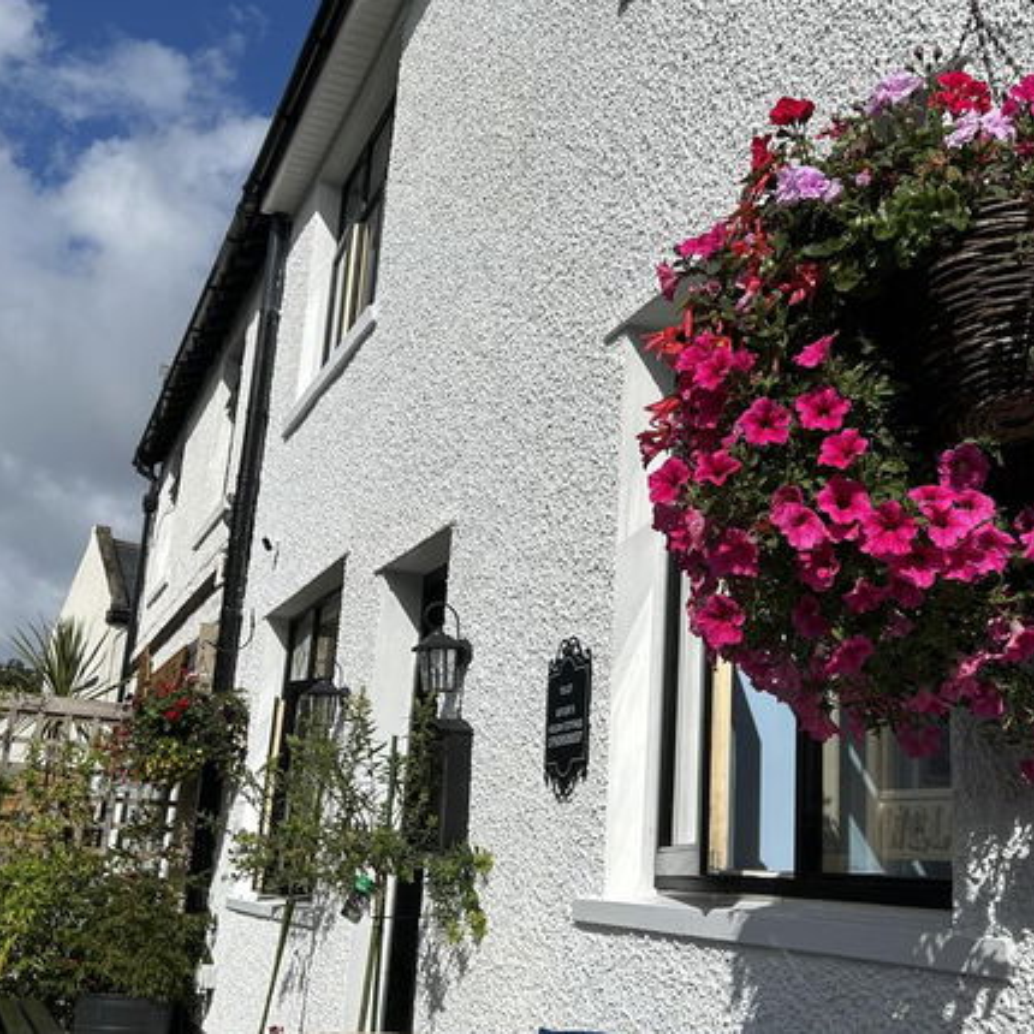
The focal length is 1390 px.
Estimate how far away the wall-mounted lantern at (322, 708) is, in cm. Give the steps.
Edge pixels: (324, 678), (324, 737)
Real span ≈ 27.6 cm
Span in pixels = 737 - 678 = 59 px
Depth = focal length · real span / span in pixels = 1390 · 27.6 / 59 = 650.2 cm
